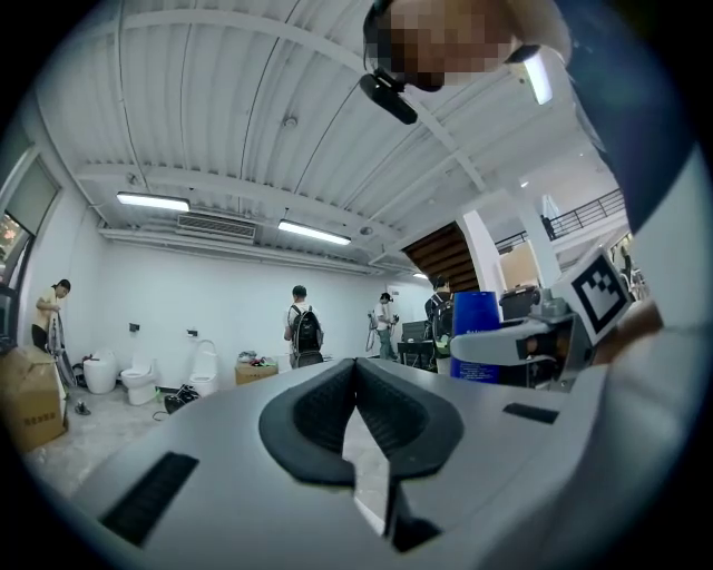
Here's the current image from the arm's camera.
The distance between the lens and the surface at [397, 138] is 1.36 m.
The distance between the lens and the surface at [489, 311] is 0.16 m.
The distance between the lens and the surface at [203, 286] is 2.30 m.
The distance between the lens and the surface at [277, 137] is 1.24 m.
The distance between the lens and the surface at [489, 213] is 3.42 m.
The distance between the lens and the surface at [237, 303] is 2.59 m.
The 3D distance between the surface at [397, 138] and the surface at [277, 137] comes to 1.17 m.
